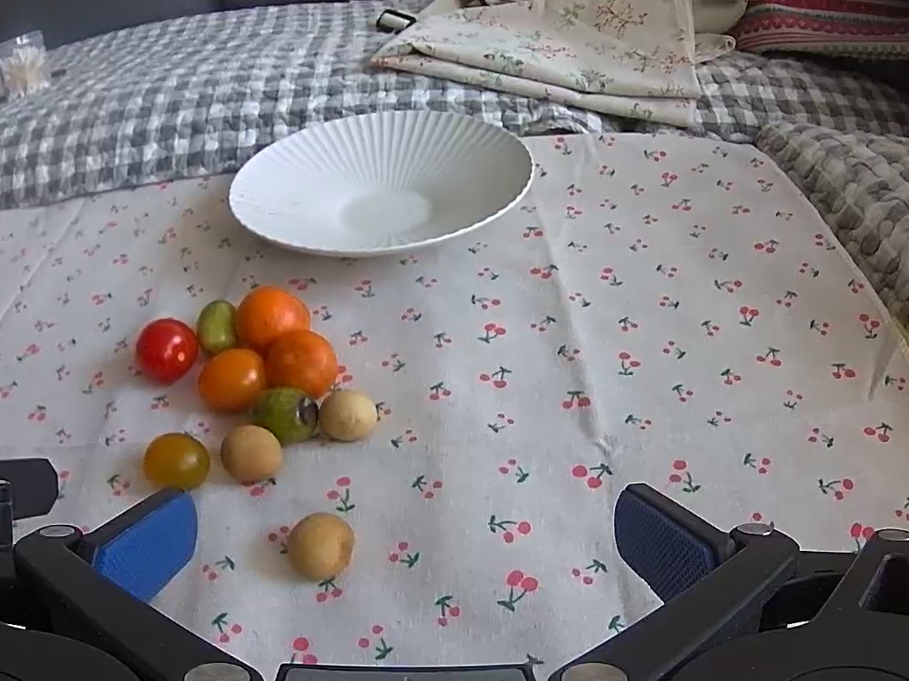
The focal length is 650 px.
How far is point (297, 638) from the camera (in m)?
0.233
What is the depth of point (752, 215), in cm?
40.7
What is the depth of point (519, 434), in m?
0.304
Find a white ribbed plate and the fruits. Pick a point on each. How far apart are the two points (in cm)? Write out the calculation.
White ribbed plate: pixel (381, 190), depth ≈ 49.6 cm
Fruits: pixel (256, 379), depth ≈ 32.9 cm
Offset in the image plane ≈ 14.9 cm
Depth offset = 49.6 - 32.9 = 16.7 cm
Total distance = sqrt(offset in the image plane^2 + depth offset^2) = sqrt(14.9^2 + 16.7^2) = 22.4 cm
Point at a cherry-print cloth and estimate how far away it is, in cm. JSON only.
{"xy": [623, 345], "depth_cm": 34.7}
